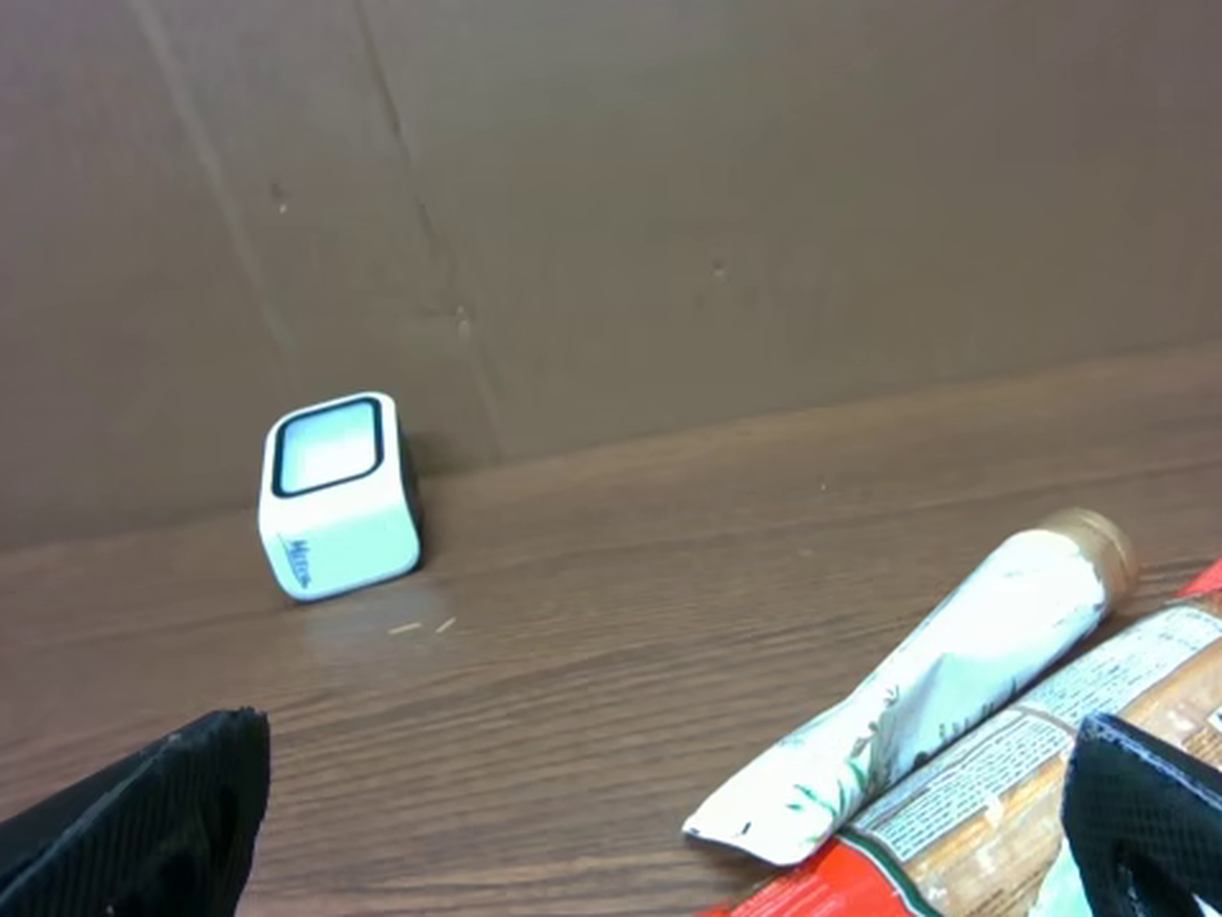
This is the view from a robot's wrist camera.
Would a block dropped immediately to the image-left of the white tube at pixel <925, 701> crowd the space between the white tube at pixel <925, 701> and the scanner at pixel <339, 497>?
Yes
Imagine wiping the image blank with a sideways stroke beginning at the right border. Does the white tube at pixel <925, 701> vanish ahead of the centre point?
Yes
